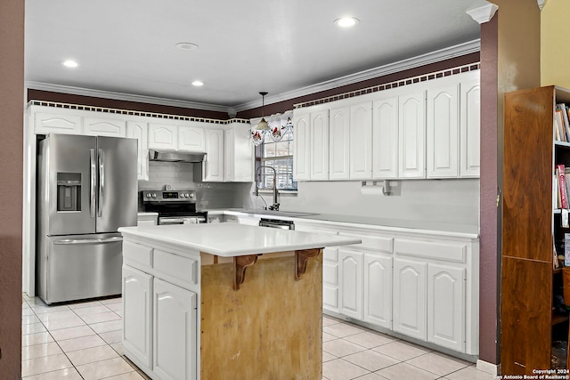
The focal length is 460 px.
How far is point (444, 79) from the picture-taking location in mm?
3766

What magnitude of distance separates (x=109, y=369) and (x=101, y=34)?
257 centimetres

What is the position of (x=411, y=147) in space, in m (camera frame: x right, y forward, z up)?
(1.13, 4.08, 0.38)

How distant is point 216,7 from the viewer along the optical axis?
3172 mm

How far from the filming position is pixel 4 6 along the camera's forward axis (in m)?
1.36

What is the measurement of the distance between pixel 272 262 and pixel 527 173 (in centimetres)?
170

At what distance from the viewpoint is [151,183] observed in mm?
6266

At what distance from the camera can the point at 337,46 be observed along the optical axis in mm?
3998

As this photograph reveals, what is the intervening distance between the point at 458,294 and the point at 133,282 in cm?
231

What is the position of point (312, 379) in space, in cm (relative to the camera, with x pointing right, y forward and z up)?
(17, 287, -120)

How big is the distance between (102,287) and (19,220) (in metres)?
4.06

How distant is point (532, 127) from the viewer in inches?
112

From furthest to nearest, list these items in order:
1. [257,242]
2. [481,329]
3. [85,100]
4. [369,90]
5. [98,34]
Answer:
[85,100] → [369,90] → [98,34] → [481,329] → [257,242]

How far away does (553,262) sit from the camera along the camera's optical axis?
2.81 m

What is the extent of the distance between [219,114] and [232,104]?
30 cm

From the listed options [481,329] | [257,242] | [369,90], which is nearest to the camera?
[257,242]

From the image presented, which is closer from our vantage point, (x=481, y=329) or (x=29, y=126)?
(x=481, y=329)

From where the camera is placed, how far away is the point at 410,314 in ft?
11.7

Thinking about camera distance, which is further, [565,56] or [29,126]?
[29,126]

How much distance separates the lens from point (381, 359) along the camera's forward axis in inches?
132

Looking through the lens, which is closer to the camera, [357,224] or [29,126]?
[357,224]

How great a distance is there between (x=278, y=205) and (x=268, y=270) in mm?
3202

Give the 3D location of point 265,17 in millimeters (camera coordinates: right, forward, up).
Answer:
(-141, 3352, 1271)
